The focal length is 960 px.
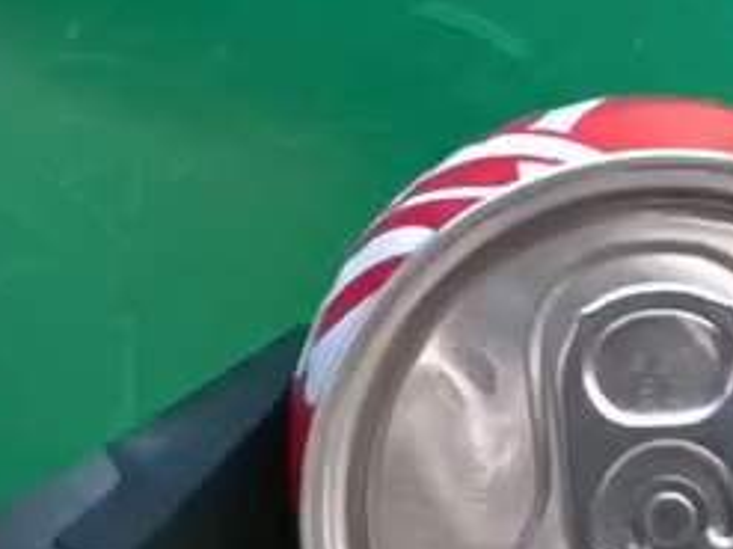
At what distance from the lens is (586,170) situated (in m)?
0.078

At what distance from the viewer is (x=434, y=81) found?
19.4 centimetres

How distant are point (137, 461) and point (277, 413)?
0.014 metres

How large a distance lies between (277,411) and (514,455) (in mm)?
21

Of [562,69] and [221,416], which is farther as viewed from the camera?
[562,69]

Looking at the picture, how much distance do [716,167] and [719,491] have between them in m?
0.026

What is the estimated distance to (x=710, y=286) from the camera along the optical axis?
7.6 cm

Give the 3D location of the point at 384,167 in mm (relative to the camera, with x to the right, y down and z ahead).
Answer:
(4, -22, 197)

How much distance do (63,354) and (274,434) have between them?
139 mm

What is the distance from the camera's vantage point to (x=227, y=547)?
78 millimetres

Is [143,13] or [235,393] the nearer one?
[235,393]

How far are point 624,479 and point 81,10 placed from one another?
17.0 centimetres

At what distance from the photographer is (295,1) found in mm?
199

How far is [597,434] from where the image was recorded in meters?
0.077

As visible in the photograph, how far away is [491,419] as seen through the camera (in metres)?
0.080

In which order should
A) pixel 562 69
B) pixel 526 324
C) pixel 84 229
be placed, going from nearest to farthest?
pixel 526 324 → pixel 562 69 → pixel 84 229

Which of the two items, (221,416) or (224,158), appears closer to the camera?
(221,416)

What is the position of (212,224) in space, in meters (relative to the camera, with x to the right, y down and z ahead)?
(-0.031, -0.011, 0.206)

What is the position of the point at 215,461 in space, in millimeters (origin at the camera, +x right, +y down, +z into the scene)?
(-11, 14, 76)

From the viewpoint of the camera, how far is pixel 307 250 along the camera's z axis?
201 millimetres

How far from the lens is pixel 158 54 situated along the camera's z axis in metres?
0.206

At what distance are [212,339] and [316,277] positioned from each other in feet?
0.083

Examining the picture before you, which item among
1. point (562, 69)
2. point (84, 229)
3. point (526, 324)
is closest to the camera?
point (526, 324)
